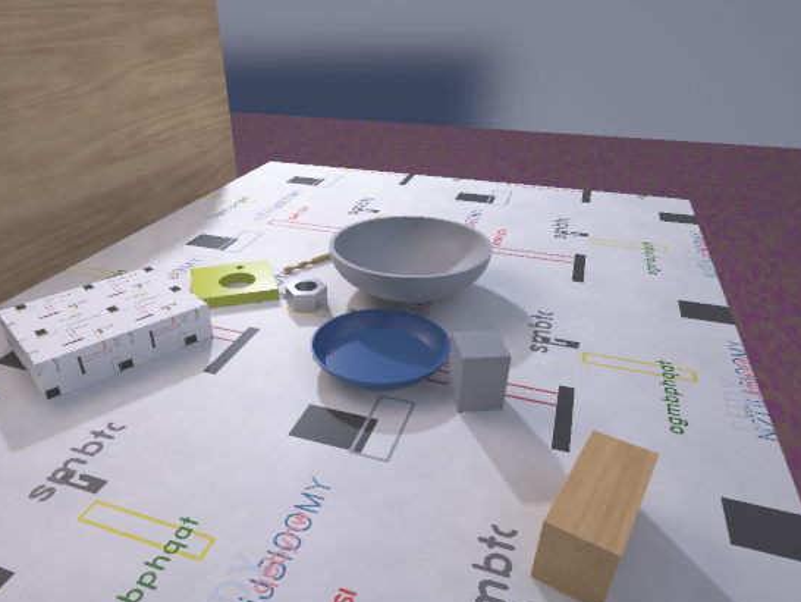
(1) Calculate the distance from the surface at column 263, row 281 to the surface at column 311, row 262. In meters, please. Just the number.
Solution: 0.084
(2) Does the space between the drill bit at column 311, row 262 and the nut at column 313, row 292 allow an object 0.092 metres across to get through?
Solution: No
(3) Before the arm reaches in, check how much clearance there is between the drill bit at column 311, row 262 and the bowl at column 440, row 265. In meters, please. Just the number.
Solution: 0.048
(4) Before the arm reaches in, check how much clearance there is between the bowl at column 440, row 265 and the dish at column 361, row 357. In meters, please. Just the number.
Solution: 0.015
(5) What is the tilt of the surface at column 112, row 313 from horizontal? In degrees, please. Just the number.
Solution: 0
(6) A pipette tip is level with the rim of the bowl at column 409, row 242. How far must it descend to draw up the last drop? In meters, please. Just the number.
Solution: 0.049
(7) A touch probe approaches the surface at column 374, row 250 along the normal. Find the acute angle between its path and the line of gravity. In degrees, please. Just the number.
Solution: 41
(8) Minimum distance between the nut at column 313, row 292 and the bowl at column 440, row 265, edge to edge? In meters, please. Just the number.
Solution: 0.019
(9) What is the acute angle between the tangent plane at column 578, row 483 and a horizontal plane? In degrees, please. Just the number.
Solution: 0
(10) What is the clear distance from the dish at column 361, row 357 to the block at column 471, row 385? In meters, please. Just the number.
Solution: 0.005
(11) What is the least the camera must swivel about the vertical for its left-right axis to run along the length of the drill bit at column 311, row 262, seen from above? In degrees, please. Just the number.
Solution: 44
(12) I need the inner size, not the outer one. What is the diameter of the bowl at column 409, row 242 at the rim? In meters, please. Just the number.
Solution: 0.164
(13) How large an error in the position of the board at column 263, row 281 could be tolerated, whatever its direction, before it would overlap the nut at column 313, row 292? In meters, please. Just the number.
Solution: 0.012
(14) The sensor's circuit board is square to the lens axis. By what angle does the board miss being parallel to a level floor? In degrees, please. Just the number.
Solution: 62
